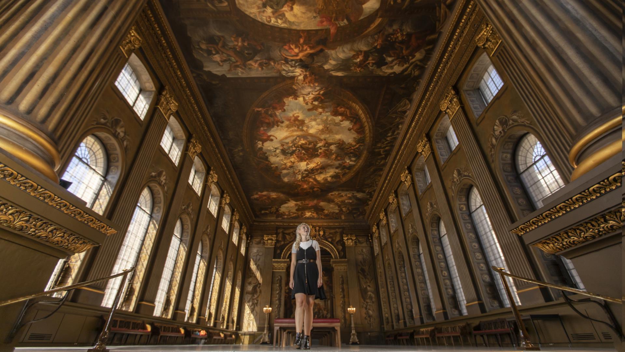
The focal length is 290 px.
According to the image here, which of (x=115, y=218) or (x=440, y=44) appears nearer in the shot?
(x=115, y=218)

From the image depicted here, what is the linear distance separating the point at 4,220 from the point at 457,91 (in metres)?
11.3

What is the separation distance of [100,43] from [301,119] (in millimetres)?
10686

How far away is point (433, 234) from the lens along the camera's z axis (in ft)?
40.5

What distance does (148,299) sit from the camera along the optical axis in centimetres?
923

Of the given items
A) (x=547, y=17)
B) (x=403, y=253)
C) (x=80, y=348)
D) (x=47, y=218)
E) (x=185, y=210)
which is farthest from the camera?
(x=403, y=253)

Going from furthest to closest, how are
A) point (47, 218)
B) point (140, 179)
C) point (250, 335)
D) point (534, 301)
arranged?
1. point (250, 335)
2. point (140, 179)
3. point (534, 301)
4. point (47, 218)

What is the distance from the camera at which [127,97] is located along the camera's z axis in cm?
880

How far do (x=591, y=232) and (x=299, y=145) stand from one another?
14.1m

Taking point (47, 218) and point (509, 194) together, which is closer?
point (47, 218)

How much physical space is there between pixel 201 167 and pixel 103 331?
450 inches

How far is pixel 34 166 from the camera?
251 cm

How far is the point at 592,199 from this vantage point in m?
2.01

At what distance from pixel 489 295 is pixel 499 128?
492 centimetres

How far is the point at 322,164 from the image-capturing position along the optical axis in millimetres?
17312

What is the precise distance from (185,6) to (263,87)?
4065 millimetres

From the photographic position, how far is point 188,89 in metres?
11.7

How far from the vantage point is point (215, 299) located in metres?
16.0

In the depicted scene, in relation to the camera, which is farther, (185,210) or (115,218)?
(185,210)

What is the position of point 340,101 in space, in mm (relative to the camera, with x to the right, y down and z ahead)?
(1270, -3354, 13109)

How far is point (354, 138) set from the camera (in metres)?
15.2

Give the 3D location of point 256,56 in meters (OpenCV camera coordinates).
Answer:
(-2.13, -4.54, 11.03)

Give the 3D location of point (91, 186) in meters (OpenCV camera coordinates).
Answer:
(-5.54, 0.27, 7.30)
